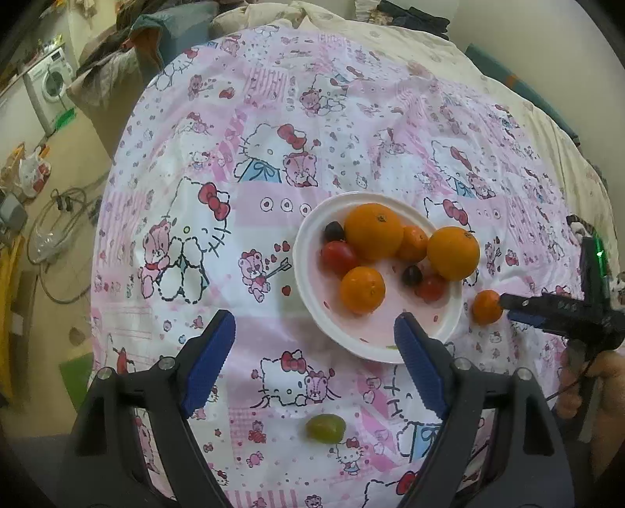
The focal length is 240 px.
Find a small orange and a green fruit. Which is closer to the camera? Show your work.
Small orange: pixel (363, 290), depth ≈ 20.8 cm
Green fruit: pixel (326, 429), depth ≈ 15.4 cm
Compare the depths: 15.4 < 20.8
Closer to the camera: green fruit
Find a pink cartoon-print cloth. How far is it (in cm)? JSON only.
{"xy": [263, 122], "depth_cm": 33.2}
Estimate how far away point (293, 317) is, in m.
0.216
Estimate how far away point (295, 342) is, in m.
0.205
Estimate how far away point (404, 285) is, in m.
0.256
